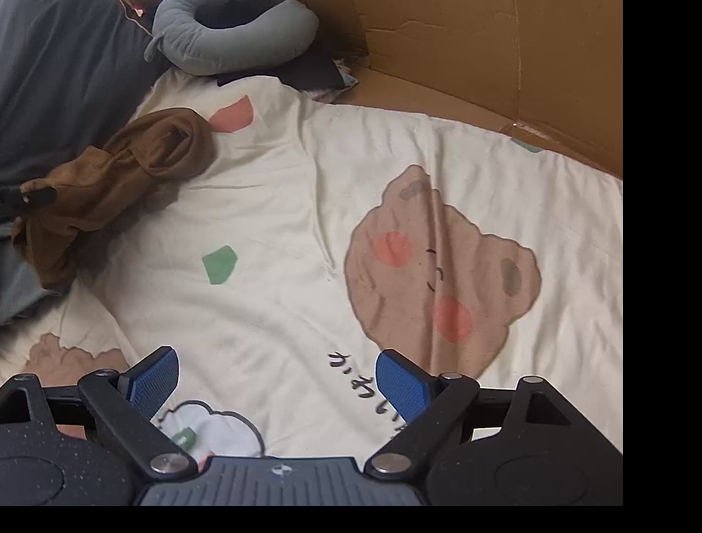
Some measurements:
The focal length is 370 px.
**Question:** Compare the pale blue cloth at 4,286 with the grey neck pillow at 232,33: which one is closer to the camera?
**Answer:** the pale blue cloth

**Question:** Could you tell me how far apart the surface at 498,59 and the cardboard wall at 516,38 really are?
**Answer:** 0.047 m

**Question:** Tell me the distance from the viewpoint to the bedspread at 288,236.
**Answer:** Approximately 0.386 m.

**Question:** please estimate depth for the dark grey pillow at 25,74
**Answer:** 0.462 m or so.

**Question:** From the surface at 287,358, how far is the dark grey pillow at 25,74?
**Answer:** Just about 0.653 m.

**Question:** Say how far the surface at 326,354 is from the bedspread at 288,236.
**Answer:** Somewhere around 0.140 m.

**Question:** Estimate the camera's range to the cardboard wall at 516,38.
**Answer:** Roughly 0.340 m.

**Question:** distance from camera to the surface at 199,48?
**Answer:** Approximately 0.512 m.

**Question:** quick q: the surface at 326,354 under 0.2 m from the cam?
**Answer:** no

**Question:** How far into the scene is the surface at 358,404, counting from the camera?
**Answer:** About 0.259 m.

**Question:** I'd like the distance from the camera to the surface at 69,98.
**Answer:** Roughly 0.525 m from the viewpoint.

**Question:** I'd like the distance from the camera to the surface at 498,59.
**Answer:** The camera is 0.386 m from the surface at 498,59.

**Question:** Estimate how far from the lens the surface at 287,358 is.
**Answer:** 0.301 m, roughly.

